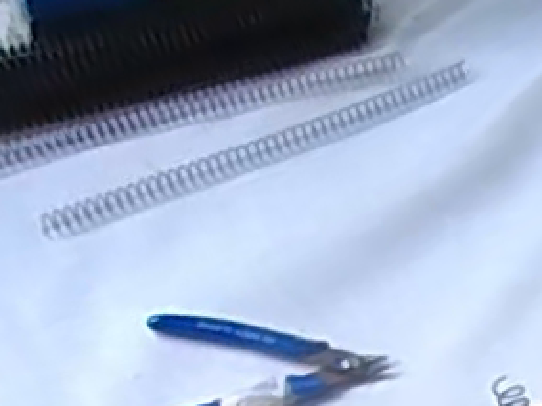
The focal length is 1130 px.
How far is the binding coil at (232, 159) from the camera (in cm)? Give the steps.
Endpoints: (45, 230), (466, 75)
True size ~ 26.7 cm
Apparent size = sqrt((466 - 45)**2 + (230 - 75)**2) = 449 px
Distance = focal length * true size / apparent size = 1130 * 26.7 / 449 = 67.2 cm
